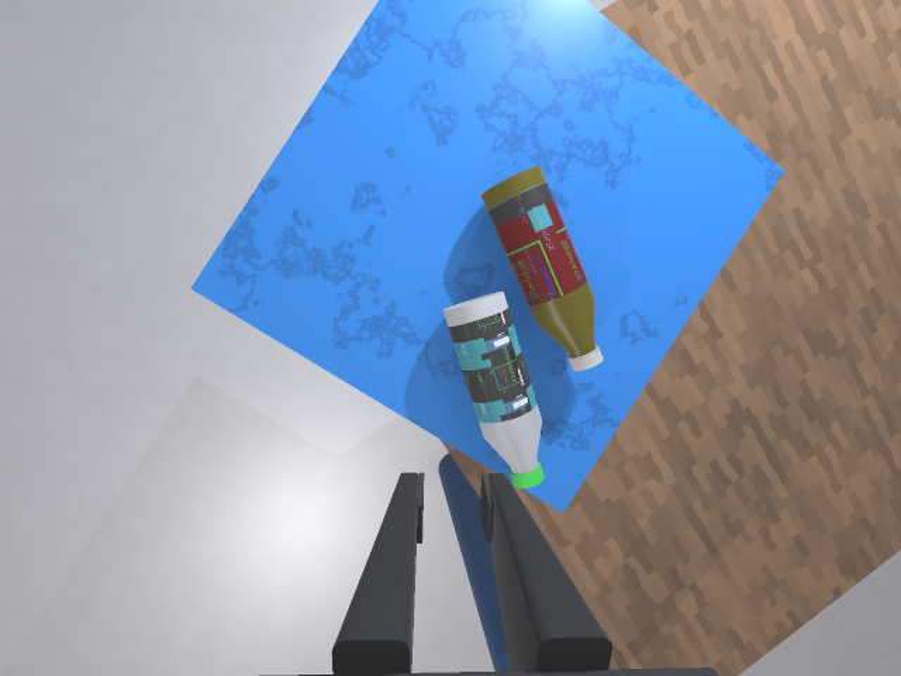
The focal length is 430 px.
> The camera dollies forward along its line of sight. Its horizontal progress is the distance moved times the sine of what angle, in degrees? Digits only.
9
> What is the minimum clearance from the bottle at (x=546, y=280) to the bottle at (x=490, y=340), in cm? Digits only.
1.8
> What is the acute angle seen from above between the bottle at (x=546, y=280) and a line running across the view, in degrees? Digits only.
65
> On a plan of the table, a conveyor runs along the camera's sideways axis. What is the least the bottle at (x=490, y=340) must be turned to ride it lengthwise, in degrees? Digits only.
72
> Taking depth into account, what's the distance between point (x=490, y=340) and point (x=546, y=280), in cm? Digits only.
7.1
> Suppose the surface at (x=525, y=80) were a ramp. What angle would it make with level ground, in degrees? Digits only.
0
